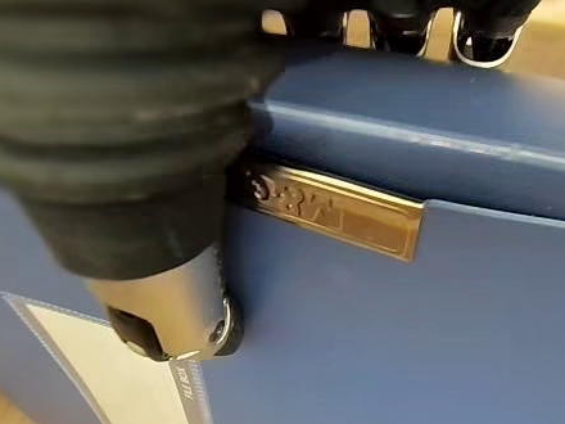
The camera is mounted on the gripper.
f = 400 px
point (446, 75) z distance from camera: 7.7 centimetres.
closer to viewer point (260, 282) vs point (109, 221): Point (109, 221).
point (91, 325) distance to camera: 13.4 centimetres.
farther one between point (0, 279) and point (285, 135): Point (0, 279).
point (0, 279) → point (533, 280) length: 15.1 centimetres.
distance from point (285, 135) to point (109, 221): 3.3 centimetres.
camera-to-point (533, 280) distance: 7.3 centimetres.
